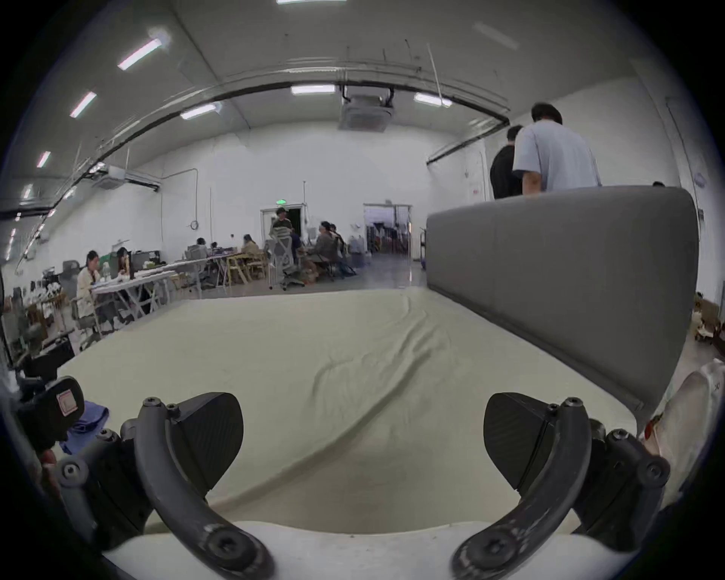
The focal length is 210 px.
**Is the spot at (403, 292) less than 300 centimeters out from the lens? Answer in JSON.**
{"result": true}

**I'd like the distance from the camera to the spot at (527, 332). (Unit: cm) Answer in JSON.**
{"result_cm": 60.8}

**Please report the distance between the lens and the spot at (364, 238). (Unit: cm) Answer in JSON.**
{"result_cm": 719.4}

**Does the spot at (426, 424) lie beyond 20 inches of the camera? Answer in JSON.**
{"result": false}

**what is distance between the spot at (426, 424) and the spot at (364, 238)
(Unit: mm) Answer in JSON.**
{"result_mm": 7141}

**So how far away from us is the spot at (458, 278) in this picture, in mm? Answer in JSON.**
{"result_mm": 1062}

